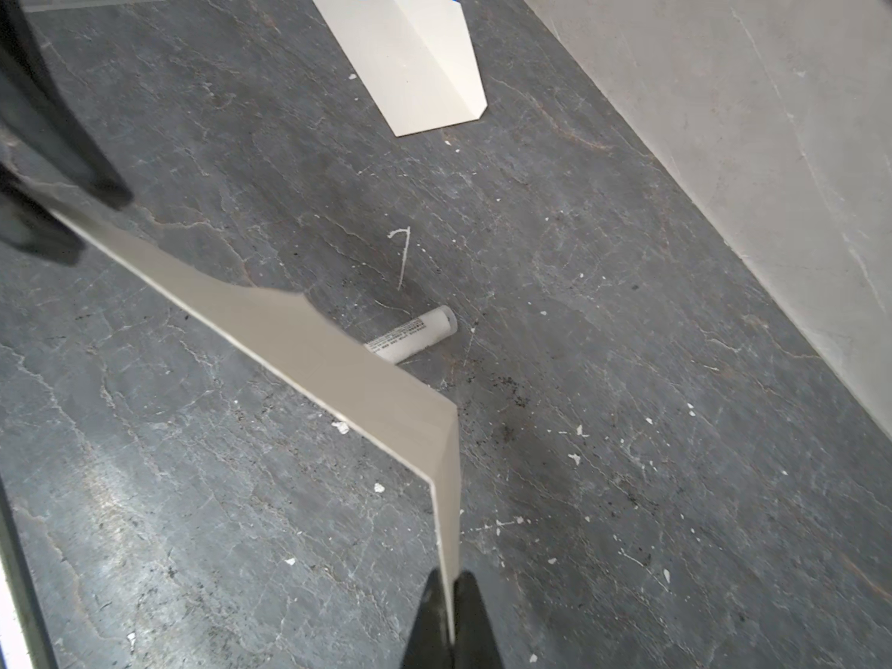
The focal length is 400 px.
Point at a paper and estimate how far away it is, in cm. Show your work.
Position in the image: (405, 40)
Edge pixels: (355, 69), (470, 40)
Apparent size = √((470 − 355)² + (69 − 40)²) = 119 px
Physical size ≈ 13.9 cm
Depth = focal length × physical size / apparent size = 400 × 13.9 / 119 = 46.7 cm
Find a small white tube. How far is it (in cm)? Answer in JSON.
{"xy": [429, 327], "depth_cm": 33.4}
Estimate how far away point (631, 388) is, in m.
0.39
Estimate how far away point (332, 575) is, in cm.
27.3
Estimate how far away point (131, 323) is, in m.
0.30
